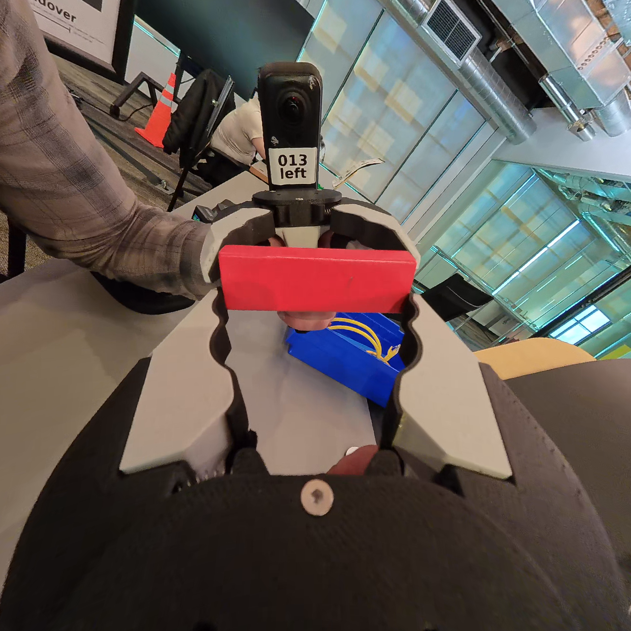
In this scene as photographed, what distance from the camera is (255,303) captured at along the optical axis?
129 millimetres

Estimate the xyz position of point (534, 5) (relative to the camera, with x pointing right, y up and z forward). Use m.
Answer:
(1.792, 2.530, 2.162)

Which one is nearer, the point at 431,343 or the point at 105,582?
the point at 105,582

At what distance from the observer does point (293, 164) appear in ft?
0.73

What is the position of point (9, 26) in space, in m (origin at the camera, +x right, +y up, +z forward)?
(-0.223, 0.211, 0.193)

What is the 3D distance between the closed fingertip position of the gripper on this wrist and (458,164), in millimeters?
5824

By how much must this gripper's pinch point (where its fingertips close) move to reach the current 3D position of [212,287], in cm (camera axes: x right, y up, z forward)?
(-13.1, 2.1, 18.1)

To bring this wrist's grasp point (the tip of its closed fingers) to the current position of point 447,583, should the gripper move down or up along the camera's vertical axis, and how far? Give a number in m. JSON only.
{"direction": "down", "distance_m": 0.055}

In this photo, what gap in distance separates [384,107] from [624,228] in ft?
14.19

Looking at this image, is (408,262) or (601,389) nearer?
(408,262)

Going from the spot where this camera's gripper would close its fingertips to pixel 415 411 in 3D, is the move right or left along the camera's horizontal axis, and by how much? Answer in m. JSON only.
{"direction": "right", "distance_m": 0.026}

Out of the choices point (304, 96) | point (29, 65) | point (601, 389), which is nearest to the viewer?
point (304, 96)

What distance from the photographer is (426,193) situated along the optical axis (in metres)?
4.96

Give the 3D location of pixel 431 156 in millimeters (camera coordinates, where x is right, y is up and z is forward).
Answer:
(2026, 2785, 4630)

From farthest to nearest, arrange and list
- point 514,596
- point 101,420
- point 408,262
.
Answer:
point 408,262
point 101,420
point 514,596

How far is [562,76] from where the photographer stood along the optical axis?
255.6cm

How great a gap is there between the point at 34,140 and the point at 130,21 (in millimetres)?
485

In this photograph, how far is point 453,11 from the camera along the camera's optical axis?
3044 mm

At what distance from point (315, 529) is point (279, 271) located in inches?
3.75

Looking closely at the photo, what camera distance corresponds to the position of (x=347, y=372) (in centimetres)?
51.9

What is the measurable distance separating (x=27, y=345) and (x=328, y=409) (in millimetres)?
403

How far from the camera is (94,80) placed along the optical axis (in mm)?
3329

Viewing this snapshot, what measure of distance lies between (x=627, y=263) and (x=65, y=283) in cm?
728.0

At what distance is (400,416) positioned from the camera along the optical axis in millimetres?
70

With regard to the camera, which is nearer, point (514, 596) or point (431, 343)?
point (514, 596)

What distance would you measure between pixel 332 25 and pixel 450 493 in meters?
5.50

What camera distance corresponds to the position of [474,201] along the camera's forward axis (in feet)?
15.92
